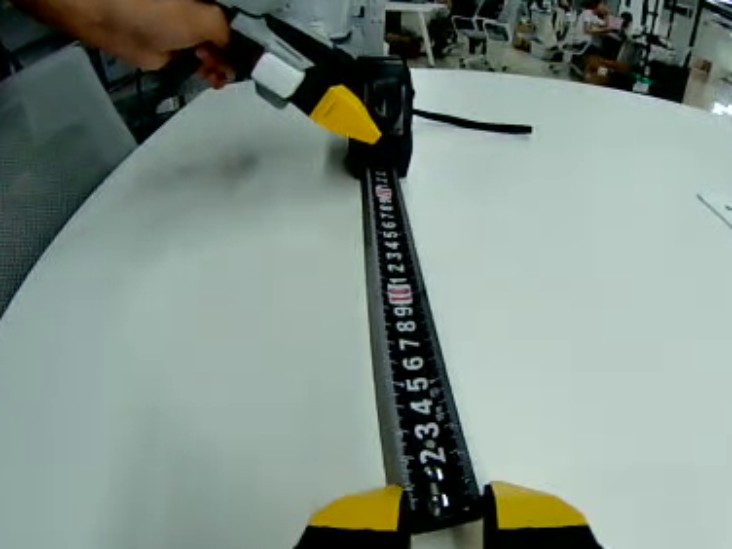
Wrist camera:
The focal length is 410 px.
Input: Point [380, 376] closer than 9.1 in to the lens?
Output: Yes.
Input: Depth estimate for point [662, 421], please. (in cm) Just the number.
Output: 13
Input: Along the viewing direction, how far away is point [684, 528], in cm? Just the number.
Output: 10
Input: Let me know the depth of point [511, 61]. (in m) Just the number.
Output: 4.16
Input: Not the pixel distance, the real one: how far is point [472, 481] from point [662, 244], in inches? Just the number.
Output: 9
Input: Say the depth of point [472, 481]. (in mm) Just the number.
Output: 110
